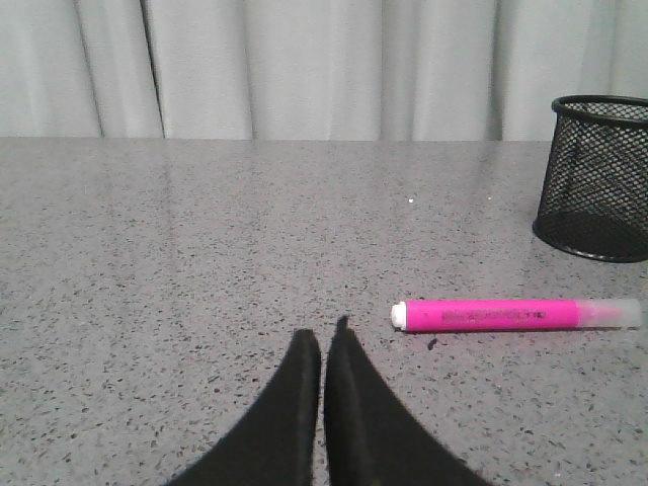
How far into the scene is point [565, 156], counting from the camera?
13.4 in
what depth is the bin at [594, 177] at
12.9 in
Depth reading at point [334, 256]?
13.4 in
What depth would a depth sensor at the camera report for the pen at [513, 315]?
10.3 in
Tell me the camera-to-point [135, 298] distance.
11.4 in
